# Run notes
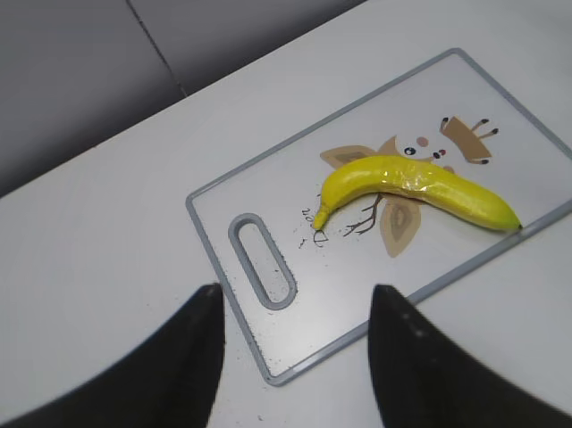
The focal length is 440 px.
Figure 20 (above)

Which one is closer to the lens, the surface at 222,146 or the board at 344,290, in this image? The board at 344,290.
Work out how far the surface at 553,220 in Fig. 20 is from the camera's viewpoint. About 407 mm.
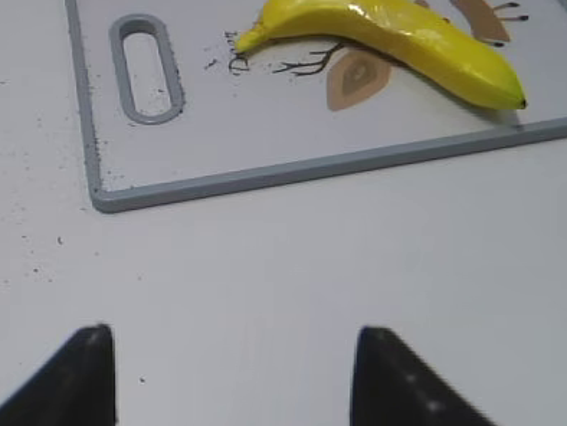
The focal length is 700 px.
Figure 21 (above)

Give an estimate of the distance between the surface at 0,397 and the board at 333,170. About 227 mm.
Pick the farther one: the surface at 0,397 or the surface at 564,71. The surface at 564,71.
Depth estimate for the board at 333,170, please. About 438 mm.
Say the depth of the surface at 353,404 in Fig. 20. About 390 mm.
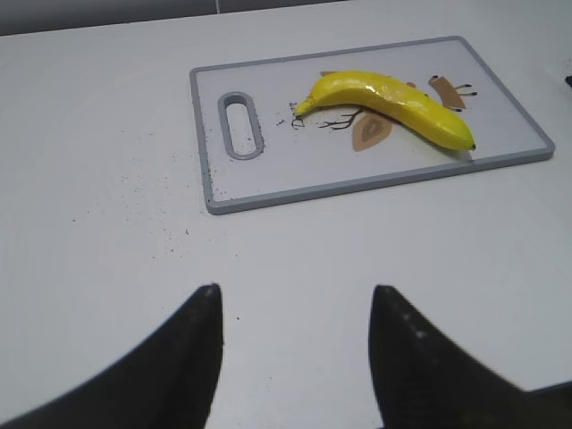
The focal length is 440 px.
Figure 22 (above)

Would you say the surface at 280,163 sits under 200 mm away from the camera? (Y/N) N.
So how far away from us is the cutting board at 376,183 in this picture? About 436 mm.
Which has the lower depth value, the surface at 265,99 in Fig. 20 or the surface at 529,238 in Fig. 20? The surface at 529,238 in Fig. 20.
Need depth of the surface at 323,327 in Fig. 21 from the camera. About 376 mm.
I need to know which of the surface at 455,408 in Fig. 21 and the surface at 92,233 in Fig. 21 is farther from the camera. The surface at 92,233 in Fig. 21.
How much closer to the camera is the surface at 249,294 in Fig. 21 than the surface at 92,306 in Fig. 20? 113 mm.
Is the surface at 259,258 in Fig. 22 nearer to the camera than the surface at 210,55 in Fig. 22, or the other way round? The surface at 259,258 in Fig. 22.
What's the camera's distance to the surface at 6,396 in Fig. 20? About 483 mm.
